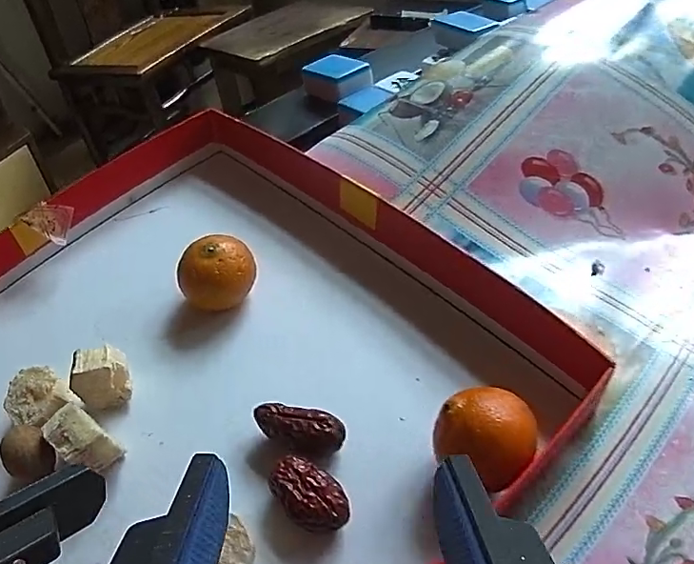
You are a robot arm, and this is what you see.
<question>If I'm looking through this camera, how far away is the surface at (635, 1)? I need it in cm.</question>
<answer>35.2</answer>
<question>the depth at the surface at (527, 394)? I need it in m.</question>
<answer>0.212</answer>
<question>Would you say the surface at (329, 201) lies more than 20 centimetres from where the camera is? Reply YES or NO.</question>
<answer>YES.</answer>
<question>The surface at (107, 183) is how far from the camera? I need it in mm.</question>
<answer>303</answer>
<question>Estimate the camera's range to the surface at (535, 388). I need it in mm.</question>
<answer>214</answer>
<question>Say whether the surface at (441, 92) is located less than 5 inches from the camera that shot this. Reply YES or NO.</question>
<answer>NO.</answer>
